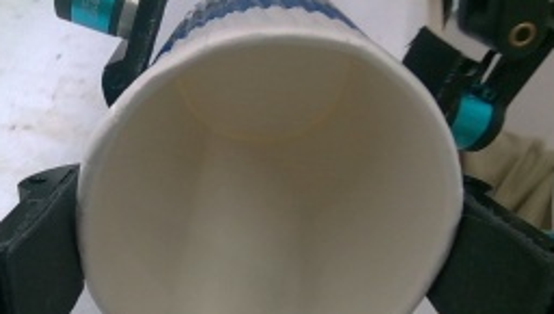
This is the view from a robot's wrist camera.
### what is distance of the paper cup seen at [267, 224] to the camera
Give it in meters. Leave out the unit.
0.128

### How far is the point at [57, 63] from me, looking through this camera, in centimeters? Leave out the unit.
23.7

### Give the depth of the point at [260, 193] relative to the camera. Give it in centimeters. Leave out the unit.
13.9

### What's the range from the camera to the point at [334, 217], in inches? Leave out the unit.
4.6

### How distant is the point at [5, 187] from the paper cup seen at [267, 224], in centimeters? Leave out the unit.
14.0

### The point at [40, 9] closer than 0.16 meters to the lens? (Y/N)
N

